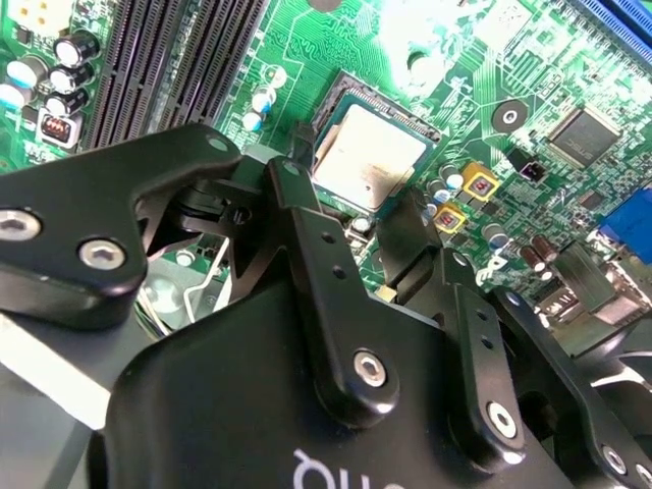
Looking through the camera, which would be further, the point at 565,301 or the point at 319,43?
the point at 565,301

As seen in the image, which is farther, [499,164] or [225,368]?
[499,164]

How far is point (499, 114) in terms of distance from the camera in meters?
0.140

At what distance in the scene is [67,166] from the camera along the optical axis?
0.076 m

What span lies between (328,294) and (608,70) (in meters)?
0.125

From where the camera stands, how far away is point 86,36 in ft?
0.393

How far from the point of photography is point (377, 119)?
13.5 cm

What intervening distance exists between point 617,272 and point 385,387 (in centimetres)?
14.6

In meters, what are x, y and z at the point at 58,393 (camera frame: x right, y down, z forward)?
(-0.042, 0.024, 0.063)

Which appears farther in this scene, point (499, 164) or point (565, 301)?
point (565, 301)

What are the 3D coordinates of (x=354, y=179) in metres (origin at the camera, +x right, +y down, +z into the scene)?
(0.011, -0.023, 0.149)

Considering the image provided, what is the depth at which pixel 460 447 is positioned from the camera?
0.236ft

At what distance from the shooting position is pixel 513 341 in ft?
0.375

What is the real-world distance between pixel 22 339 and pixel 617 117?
179 millimetres

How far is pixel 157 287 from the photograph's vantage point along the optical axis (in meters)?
0.199

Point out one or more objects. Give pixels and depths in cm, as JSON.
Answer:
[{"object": "cpu", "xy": [370, 157], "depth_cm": 14.3}]

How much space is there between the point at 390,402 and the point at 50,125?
14.0 centimetres

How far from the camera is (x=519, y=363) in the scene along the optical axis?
4.40 inches
